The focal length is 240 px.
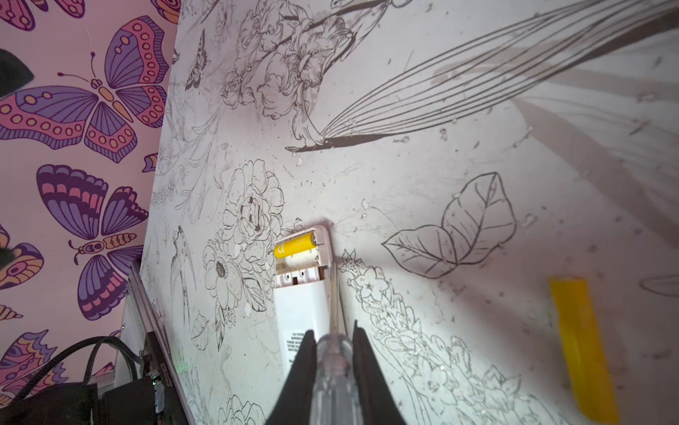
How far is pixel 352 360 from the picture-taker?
0.07 meters

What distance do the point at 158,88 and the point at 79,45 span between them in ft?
0.38

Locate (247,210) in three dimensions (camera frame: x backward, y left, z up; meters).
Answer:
(-0.242, 0.087, -0.004)

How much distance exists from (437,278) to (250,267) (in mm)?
176

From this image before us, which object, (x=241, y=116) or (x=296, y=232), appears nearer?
(x=296, y=232)

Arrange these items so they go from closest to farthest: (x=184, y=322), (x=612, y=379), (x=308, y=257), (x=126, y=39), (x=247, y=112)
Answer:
(x=612, y=379) → (x=308, y=257) → (x=247, y=112) → (x=184, y=322) → (x=126, y=39)

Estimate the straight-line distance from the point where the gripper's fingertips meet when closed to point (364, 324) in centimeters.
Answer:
5.9

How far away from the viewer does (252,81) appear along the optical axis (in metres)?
0.25

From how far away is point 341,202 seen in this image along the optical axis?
164mm

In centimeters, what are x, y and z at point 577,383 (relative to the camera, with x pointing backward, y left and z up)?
(-8.2, -8.4, -5.7)

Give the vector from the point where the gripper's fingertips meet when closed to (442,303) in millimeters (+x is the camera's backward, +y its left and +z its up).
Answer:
(-25, -55, 5)

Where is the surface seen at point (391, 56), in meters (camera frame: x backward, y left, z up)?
(-0.145, -0.035, 0.086)

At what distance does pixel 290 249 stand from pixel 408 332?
0.09 meters

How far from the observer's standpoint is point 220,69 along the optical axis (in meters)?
0.30

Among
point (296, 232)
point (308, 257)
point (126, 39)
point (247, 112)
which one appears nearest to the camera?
point (308, 257)

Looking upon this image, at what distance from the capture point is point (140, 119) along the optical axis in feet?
1.59

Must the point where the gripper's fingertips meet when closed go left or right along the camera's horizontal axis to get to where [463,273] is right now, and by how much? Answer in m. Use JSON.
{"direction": "right", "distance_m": 0.063}

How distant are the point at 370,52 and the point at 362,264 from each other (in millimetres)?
128

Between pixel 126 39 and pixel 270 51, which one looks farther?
pixel 126 39

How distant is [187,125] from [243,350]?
31.3 cm

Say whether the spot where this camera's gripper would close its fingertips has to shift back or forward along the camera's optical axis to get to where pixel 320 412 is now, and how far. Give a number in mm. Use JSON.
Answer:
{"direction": "back", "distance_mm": 35}

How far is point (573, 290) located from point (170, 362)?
46.9cm

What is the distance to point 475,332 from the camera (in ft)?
0.36

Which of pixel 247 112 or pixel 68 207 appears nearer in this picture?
pixel 247 112

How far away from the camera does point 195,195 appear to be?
1.089ft

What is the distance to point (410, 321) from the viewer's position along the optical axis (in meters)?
0.13

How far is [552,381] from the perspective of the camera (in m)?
0.09
